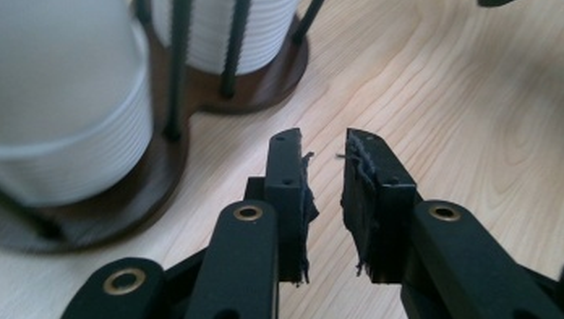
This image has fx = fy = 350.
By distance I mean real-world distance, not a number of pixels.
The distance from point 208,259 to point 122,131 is 9.0 centimeters.
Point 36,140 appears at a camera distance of 10.6 centimeters.
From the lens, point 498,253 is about 6.0 centimeters away.
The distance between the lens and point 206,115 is 19.7 centimeters.
